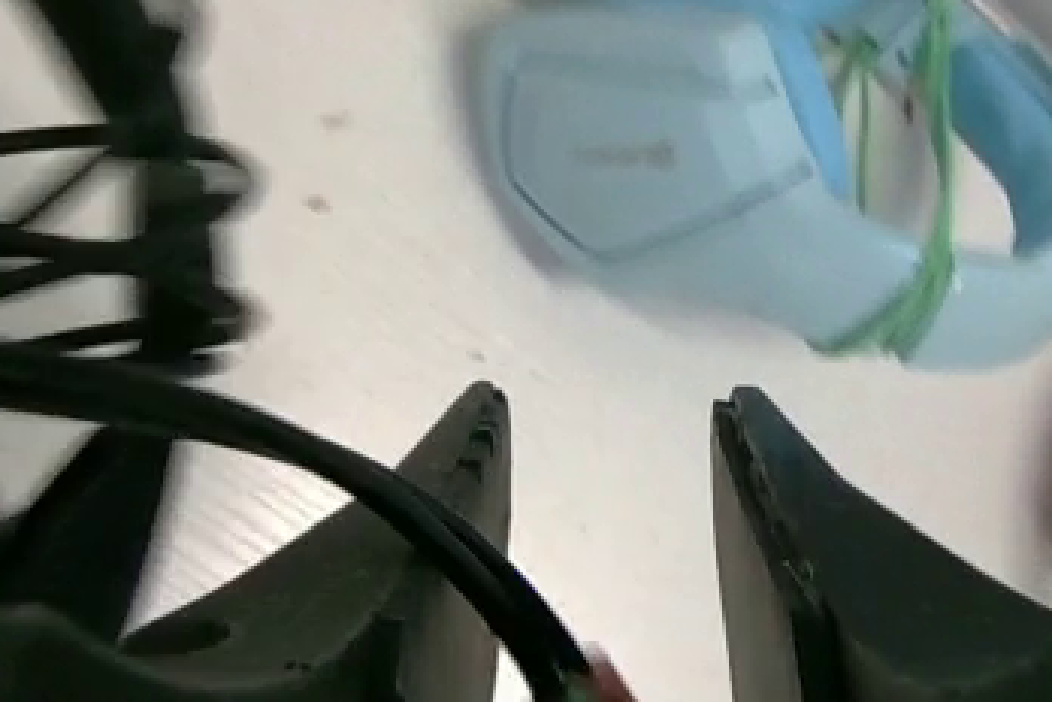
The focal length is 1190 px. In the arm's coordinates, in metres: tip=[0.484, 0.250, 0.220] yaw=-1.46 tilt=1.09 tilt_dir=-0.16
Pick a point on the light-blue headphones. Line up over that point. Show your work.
Light-blue headphones: pixel (654, 107)
Where the gripper would land: (282, 422)
Error right in the picture ≈ 0.084 m
Error up in the picture ≈ 0.084 m
Picture right, in the arm's axes = (cos(yaw), sin(yaw)) = (cos(-1.46), sin(-1.46)) = (0.111, -0.994)
Picture up, in the arm's axes = (-sin(yaw), cos(yaw)) = (0.994, 0.111)
Move = error right * picture right + error up * picture up = 0.084 * (0.111, -0.994) + 0.084 * (0.994, 0.111) = (0.093, -0.074) m
New position = tip + move = (0.484, 0.250) + (0.093, -0.074) = (0.577, 0.176) m
Length of the move = sqrt(0.093^2 + (-0.074)^2) = 0.119 m
Lined up already (within 0.02 m)? 0.119 >= 0.02, so no
